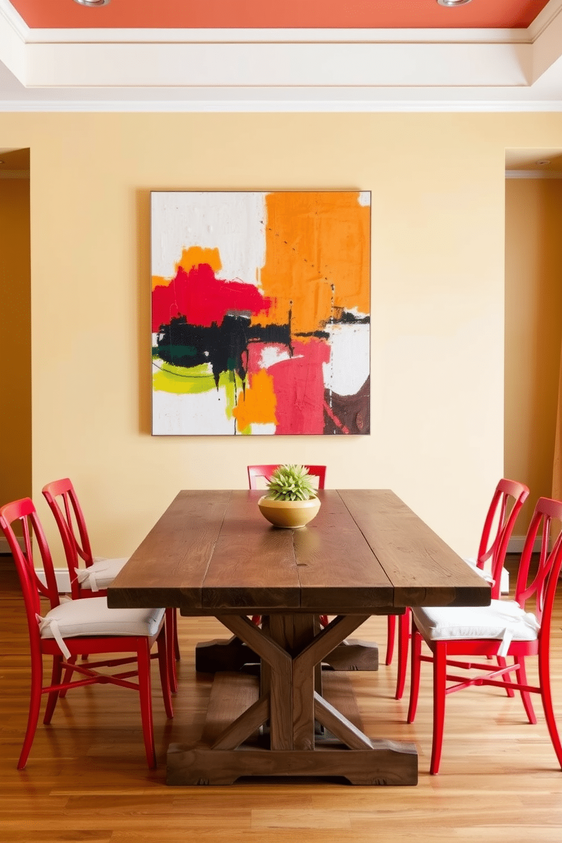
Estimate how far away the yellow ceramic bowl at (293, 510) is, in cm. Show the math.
Opposite edges: (258, 504), (320, 505)
Actual span ≈ 23.0 cm
Apparent span = √((320 - 258)² + (505 - 504)²) = 62 px
Focal length ≈ 760 px
Distance = focal length · actual span / apparent span = 760 · 23.0 / 62 = 281.9 cm
